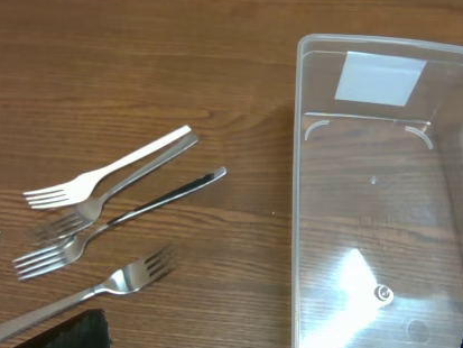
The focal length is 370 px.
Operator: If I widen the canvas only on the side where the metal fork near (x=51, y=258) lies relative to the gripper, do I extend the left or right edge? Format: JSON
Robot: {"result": "left"}
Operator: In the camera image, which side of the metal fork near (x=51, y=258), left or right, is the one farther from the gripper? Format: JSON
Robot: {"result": "left"}
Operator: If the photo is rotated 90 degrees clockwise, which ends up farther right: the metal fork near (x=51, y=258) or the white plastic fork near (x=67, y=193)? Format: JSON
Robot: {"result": "the white plastic fork"}
